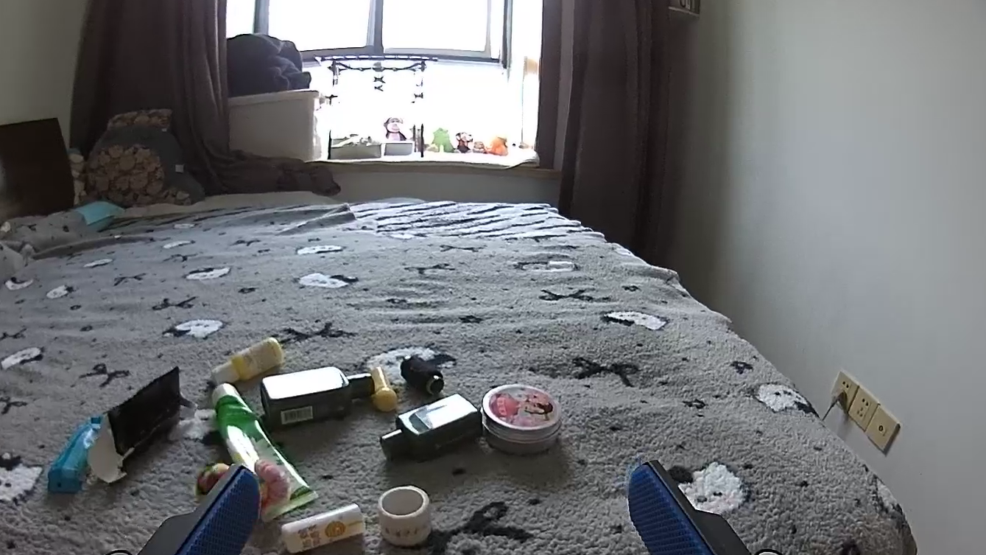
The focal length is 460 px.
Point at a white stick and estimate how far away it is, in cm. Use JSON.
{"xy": [322, 528], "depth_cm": 26.0}
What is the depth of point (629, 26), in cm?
134.6
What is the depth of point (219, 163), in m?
1.566
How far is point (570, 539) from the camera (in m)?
0.269
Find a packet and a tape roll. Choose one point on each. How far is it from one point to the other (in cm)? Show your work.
Packet: pixel (72, 454), depth ≈ 28.4 cm
Tape roll: pixel (403, 513), depth ≈ 28.2 cm
Offset across the image ≈ 29.0 cm
Depth offset = 28.4 − 28.2 = 0.2 cm
Total distance = √(offset across the image² + depth offset²) = √(29.0² + 0.2²) = 29.0 cm
